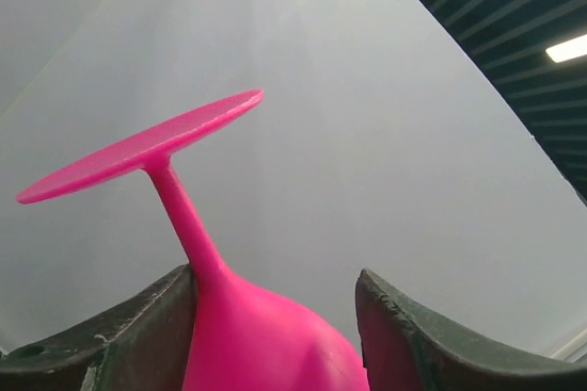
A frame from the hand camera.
[INFO] length estimate for the thin stem: 0.04m
